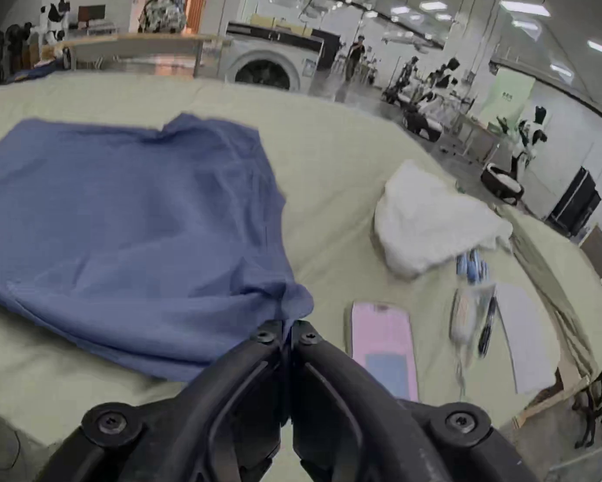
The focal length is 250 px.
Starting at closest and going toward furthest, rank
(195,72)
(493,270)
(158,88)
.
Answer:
(493,270)
(158,88)
(195,72)

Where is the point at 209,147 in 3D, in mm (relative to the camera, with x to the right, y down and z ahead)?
(-153, -155, 374)

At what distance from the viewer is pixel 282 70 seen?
126.0 cm

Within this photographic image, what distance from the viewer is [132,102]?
49.2cm

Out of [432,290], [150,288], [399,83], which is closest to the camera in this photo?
[150,288]

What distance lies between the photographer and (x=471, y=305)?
296 mm

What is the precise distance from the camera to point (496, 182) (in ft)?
9.301

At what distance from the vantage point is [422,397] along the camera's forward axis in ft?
0.699

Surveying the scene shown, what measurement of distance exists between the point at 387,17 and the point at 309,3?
2362 millimetres

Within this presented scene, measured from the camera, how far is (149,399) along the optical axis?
15.5cm

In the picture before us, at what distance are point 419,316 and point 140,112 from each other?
699 millimetres

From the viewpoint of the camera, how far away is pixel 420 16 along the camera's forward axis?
4739 millimetres

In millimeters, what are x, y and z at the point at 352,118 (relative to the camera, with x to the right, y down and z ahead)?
(202, -453, 839)

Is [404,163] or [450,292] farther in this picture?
[404,163]

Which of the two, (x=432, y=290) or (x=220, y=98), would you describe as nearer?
(x=432, y=290)

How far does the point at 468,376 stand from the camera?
237mm

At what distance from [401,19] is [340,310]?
28.131ft

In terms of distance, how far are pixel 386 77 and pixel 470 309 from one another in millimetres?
8357

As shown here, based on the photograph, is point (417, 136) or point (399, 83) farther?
point (399, 83)

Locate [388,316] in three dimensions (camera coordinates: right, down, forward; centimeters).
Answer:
(10.1, 8.9, 27.1)

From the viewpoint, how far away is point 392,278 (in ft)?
1.060

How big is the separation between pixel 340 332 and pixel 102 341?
226 millimetres

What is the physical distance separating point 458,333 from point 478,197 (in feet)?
10.256
